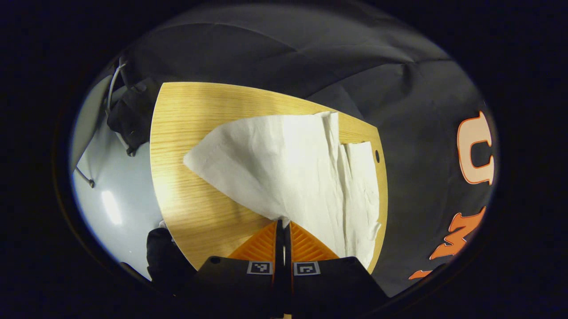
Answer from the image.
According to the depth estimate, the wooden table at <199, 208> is 11.7 centimetres from the camera.
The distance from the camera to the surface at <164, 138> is 10.0 centimetres.
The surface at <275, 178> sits 17.0 centimetres from the camera.
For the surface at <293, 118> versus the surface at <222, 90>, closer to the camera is the surface at <222, 90>.
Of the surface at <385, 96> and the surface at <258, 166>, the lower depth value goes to the surface at <258, 166>.
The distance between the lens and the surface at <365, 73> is 40.5 centimetres.
